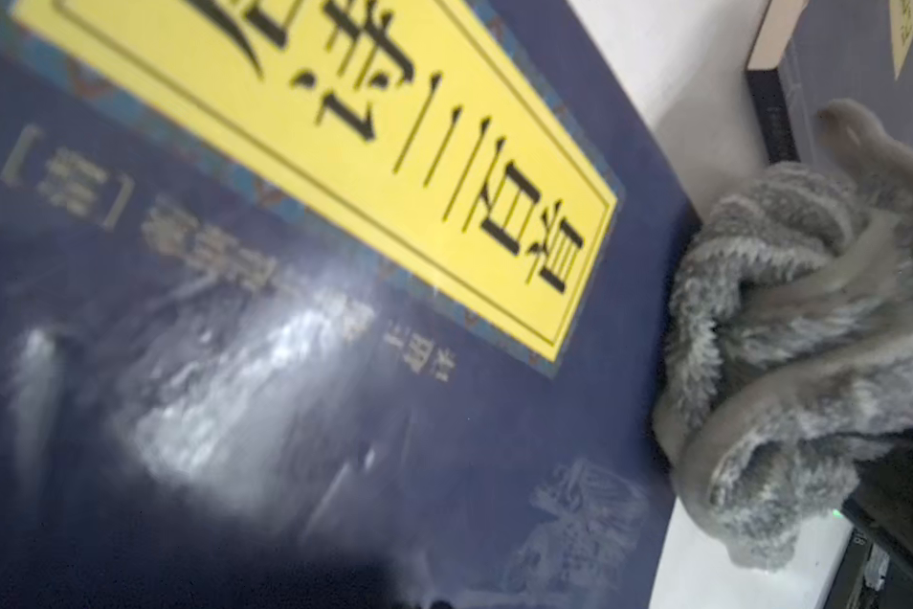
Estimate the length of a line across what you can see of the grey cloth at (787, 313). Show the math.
True size ~ 6.1 cm
Opposite edges: (702, 228), (902, 429)
Apparent size = sqrt((902 - 702)**2 + (429 - 228)**2) = 284 px
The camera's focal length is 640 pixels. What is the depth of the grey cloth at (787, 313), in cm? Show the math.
Distance from the camera = focal length * true size / apparent size = 640 * 6.1 / 284 = 13.7 cm
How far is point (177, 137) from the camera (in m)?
0.062
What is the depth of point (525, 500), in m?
0.118
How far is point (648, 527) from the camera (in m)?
0.161
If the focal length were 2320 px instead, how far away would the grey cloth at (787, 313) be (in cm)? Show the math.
Distance from the camera = focal length * true size / apparent size = 2320 * 6.1 / 284 = 49.8 cm
